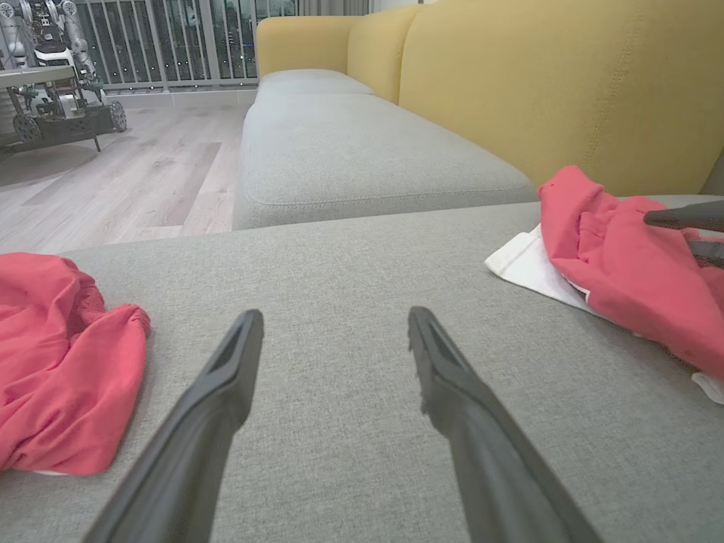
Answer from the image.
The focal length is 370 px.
(1) If I'm looking through this camera, how far away is the pale wooden floor near 115,174? Give it in cm.
Solution: 174.1 cm.
(2) Looking at this photo, what's the depth of the surface at 512,47? Give it in cm.
Solution: The camera is 82.8 cm from the surface at 512,47.
(3) Let me know the depth of the yellow backrest near 567,76. Give it in cm.
Solution: Around 67.9 cm.
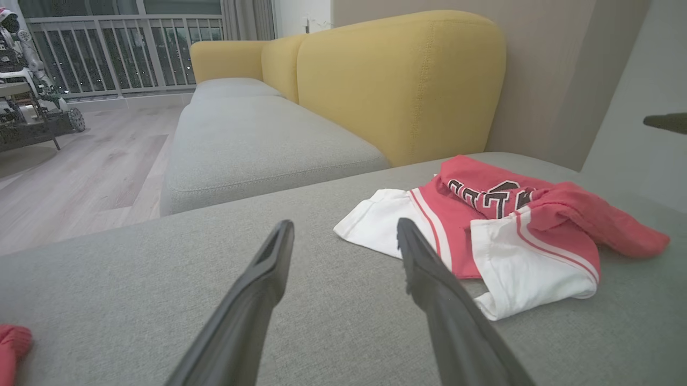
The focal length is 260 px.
(4) If I'm looking through this camera, how far away is the yellow backrest near 403,80? Give it in cm.
Solution: 66.1 cm.
(5) Looking at this photo, what's the depth of the surface at 108,302? Give it in cm.
Solution: The camera is 22.9 cm from the surface at 108,302.
(6) Let me know the depth of the surface at 472,268. Give it in cm.
Solution: Around 25.8 cm.
